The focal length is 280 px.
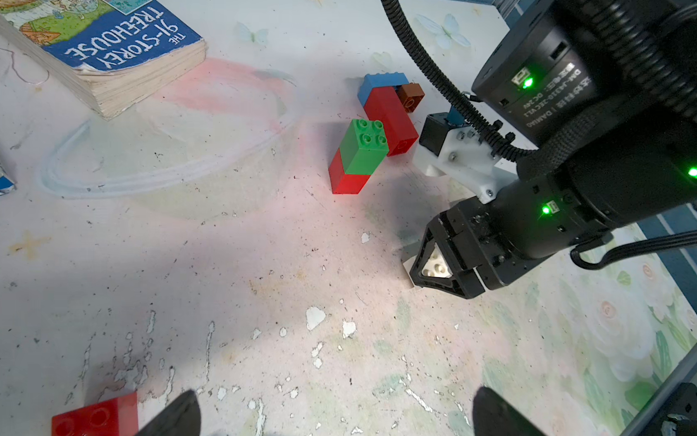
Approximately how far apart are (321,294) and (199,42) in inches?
11.21

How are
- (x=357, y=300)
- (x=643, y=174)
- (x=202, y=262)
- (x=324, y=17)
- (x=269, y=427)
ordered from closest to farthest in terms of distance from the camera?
(x=643, y=174) → (x=269, y=427) → (x=202, y=262) → (x=357, y=300) → (x=324, y=17)

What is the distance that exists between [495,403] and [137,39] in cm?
37.9

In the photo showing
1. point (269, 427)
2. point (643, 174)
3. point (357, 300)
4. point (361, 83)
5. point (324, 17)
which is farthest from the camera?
point (324, 17)

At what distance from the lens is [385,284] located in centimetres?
29.6

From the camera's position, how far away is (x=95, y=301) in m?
0.203

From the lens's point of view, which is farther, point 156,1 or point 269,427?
point 156,1

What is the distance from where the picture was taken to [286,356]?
0.235 metres

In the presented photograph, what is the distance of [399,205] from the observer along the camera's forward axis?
344 millimetres

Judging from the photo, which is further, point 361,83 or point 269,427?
point 361,83

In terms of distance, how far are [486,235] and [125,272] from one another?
29.0 cm

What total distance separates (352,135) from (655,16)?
19.2cm

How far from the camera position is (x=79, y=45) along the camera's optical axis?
24.3cm

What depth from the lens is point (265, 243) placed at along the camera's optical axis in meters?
0.267

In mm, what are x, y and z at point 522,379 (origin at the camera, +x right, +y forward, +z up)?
(195, 311, -170)

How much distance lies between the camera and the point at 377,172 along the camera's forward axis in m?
0.352

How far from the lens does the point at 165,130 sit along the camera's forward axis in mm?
276

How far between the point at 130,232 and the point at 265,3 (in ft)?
1.132

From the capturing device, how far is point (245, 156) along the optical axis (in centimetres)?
29.6

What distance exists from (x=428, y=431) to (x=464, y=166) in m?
0.225

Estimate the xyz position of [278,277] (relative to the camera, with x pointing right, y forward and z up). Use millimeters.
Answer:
(-67, 259, -54)

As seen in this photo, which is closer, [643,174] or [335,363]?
[643,174]

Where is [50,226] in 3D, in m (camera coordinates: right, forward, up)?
(-0.239, 0.212, -0.006)
